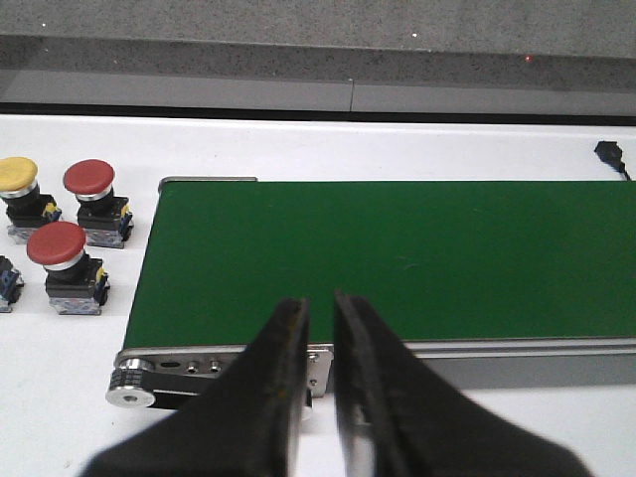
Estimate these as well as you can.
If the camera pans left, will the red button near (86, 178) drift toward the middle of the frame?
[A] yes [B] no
A

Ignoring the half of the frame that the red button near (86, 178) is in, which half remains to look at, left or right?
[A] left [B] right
B

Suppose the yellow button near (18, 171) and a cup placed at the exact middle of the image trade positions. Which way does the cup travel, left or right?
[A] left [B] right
A

